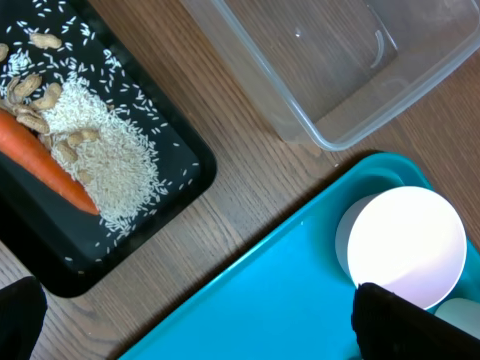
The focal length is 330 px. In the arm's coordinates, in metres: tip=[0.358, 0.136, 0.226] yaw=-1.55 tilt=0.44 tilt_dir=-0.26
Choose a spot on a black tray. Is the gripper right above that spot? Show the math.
Black tray: pixel (49, 233)
Where the gripper would land: (169, 207)
Gap right in the picture ≈ -0.115 m
Gap up in the picture ≈ -0.026 m
Picture right, in the arm's axes = (cos(yaw), sin(yaw)) = (cos(-1.55), sin(-1.55)) = (0.021, -1.000)
Picture up, in the arm's axes = (-sin(yaw), cos(yaw)) = (1.000, 0.021)
Move = gap right × picture right + gap up × picture up = -0.115 × (0.021, -1.000) + (-0.026) × (1.000, 0.021) = (-0.028, 0.114) m
Goal = tip + move = (0.358, 0.136) + (-0.028, 0.114) = (0.330, 0.250) m
Distance to move = √((-0.028)² + 0.114²) = 0.117 m
Lined up (within 0.02 m)? 0.117 ≥ 0.02, so no
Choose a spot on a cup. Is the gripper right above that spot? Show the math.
Cup: pixel (400, 239)
Where the gripper would land: (169, 207)
Gap right in the picture ≈ 0.237 m
Gap up in the picture ≈ -0.032 m
Picture right, in the arm's axes = (cos(yaw), sin(yaw)) = (cos(-1.55), sin(-1.55)) = (0.021, -1.000)
Picture up, in the arm's axes = (-sin(yaw), cos(yaw)) = (1.000, 0.021)
Move = gap right × picture right + gap up × picture up = 0.237 × (0.021, -1.000) + (-0.032) × (1.000, 0.021) = (-0.027, -0.238) m
Goal = tip + move = (0.358, 0.136) + (-0.027, -0.238) = (0.331, -0.102) m
Distance to move = √((-0.027)² + (-0.238)²) = 0.240 m
Lined up (within 0.02 m)? 0.240 ≥ 0.02, so no
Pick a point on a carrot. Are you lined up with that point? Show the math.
Carrot: pixel (4, 133)
Where the gripper would land: (169, 207)
Gap right in the picture ≈ -0.144 m
Gap up in the picture ≈ 0.067 m
Picture right, in the arm's axes = (cos(yaw), sin(yaw)) = (cos(-1.55), sin(-1.55)) = (0.021, -1.000)
Picture up, in the arm's axes = (-sin(yaw), cos(yaw)) = (1.000, 0.021)
Move = gap right × picture right + gap up × picture up = -0.144 × (0.021, -1.000) + 0.067 × (1.000, 0.021) = (0.064, 0.145) m
Goal = tip + move = (0.358, 0.136) + (0.064, 0.145) = (0.422, 0.281) m
Distance to move = √(0.064² + 0.145²) = 0.158 m
Lined up (within 0.02 m)? 0.158 ≥ 0.02, so no
